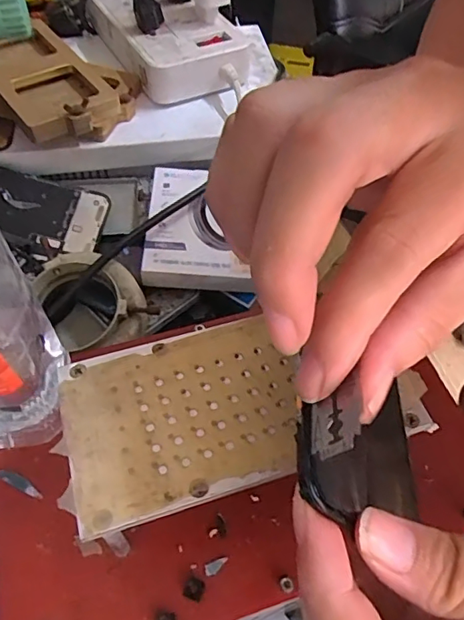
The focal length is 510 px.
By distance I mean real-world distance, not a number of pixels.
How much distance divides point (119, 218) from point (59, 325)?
10.7cm

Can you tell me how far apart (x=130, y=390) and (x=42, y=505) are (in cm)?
8.1

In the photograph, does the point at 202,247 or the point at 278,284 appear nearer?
the point at 278,284

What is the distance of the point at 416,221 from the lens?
140 millimetres

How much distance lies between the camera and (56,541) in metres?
0.254

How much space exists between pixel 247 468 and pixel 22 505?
0.124m

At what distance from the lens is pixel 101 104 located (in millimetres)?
420

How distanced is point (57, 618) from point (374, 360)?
19.1 cm

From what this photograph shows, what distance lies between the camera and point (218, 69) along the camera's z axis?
45.9 cm

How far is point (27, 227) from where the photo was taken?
0.411 metres

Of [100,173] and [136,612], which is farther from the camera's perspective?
[100,173]

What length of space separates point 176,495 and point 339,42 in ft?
3.249

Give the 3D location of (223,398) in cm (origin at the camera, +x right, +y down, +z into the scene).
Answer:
(-0.4, 4.1, 24.1)

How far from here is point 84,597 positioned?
0.241 metres

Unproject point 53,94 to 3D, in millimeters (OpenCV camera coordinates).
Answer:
(-157, -190, 447)

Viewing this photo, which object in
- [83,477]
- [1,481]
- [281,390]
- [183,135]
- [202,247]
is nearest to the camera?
[83,477]

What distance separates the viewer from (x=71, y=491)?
0.708 feet

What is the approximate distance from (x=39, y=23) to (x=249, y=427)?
0.460 metres

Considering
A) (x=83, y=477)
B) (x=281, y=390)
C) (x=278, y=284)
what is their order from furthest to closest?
(x=281, y=390) → (x=83, y=477) → (x=278, y=284)

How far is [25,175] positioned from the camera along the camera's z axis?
1.420ft

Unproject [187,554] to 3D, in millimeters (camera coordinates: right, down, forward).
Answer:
(-21, 118, 253)

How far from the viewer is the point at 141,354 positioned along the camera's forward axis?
0.253 meters
